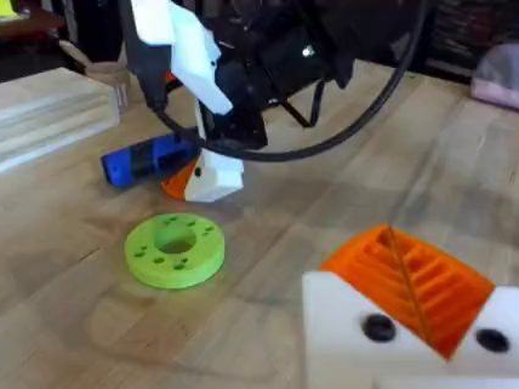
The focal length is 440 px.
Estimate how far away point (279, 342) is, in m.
0.351
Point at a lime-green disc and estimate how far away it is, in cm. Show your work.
Location: (176, 242)
Edge pixels: (125, 250), (223, 250)
Apparent span = 223 - 125 = 98 px
Real span ≈ 8.7 cm
Depth = focal length * real span / apparent span = 440 * 8.7 / 98 = 39.1 cm
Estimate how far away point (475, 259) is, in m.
0.450
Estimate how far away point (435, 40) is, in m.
1.725
